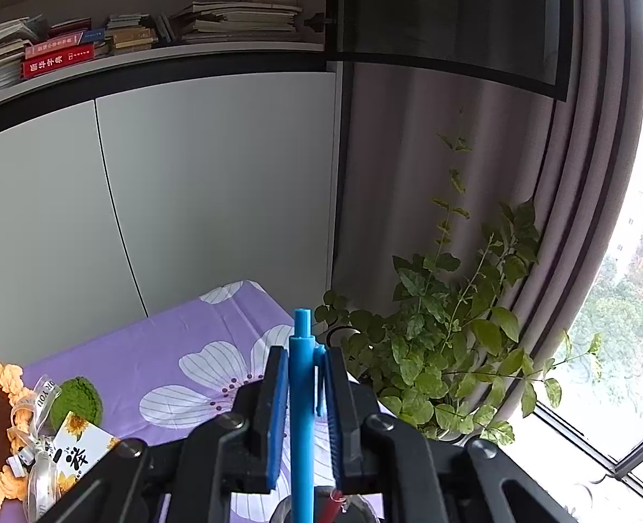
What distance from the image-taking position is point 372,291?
3.191 ft

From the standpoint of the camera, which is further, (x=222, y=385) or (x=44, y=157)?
(x=44, y=157)

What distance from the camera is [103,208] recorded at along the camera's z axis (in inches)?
19.75

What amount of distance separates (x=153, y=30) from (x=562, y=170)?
891 mm

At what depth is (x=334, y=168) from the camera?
83.2cm

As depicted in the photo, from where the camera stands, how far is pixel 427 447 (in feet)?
0.225

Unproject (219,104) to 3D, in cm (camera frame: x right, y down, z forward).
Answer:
(-19.0, -29.9, 56.0)

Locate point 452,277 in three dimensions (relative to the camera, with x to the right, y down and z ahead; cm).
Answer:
(27.2, 3.2, 65.4)

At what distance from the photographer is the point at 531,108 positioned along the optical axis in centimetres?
47.2

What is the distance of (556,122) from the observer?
1.465 ft

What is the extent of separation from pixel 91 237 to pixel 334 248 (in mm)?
699

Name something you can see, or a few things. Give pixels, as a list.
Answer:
- blue pen (300,439)

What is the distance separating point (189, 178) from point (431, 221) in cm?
53.2

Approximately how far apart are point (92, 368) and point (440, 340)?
582 mm

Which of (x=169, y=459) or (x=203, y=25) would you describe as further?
(x=203, y=25)

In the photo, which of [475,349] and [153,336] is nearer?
[153,336]

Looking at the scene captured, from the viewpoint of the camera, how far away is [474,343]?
0.684 m

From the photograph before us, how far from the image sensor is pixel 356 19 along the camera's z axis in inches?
23.36
